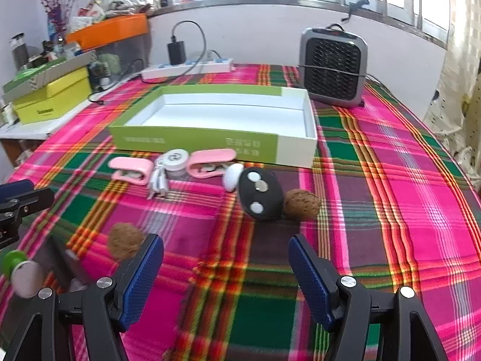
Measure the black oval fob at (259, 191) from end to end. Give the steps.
True span ≈ 4.5 cm
Edges: (257, 167), (262, 221)
Span in the image = √((262 − 257)² + (221 − 167)²) = 54 px
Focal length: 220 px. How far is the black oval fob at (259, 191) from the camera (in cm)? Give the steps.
Depth = focal length × true span ÷ span in the image = 220 × 4.5 ÷ 54 = 18.3 cm
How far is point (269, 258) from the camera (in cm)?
14.5
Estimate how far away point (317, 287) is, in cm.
7.5
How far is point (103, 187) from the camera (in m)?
0.21
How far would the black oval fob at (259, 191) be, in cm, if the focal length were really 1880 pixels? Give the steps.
Depth = focal length × true span ÷ span in the image = 1880 × 4.5 ÷ 54 = 156.7 cm
